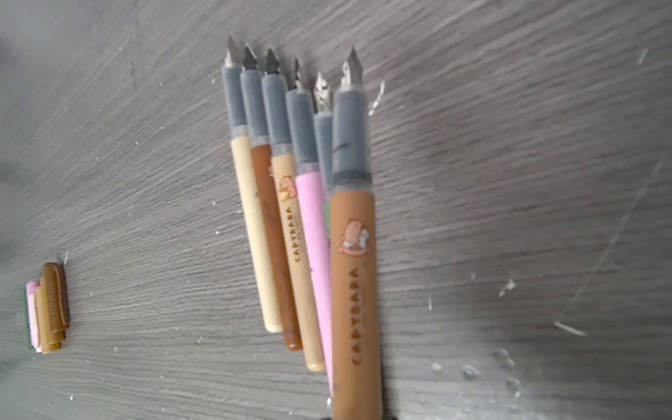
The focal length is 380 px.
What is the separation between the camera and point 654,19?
8.5cm

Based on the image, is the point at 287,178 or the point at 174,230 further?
the point at 174,230

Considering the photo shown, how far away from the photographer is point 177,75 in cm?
23.2

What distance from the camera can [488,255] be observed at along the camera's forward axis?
11.1 centimetres

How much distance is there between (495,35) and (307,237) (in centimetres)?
9.0

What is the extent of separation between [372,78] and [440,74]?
28 mm

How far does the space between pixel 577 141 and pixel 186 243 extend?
20.4cm

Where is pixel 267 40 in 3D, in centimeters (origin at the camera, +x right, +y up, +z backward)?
(-3.1, 7.1, -17.7)

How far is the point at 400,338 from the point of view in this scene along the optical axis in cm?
13.2

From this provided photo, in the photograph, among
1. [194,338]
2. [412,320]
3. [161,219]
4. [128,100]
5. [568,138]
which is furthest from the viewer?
[128,100]

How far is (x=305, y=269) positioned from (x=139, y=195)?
0.172 metres

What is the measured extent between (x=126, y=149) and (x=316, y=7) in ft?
0.621

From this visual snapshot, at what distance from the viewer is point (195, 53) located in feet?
0.716

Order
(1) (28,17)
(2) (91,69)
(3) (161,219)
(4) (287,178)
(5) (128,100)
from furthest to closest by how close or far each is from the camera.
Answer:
(1) (28,17)
(2) (91,69)
(5) (128,100)
(3) (161,219)
(4) (287,178)

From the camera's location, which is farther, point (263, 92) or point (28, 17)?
point (28, 17)

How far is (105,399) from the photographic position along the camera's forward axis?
32.1 cm

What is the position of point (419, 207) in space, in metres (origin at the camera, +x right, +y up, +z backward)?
(0.028, 0.001, -0.126)

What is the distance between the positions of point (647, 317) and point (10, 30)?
2.175ft

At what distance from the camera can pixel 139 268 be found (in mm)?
272

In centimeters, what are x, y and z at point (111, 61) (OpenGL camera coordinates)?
(-16.4, 10.2, -29.5)

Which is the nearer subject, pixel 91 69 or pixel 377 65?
pixel 377 65

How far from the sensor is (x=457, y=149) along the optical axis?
0.384 ft

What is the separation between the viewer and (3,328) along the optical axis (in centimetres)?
58.0
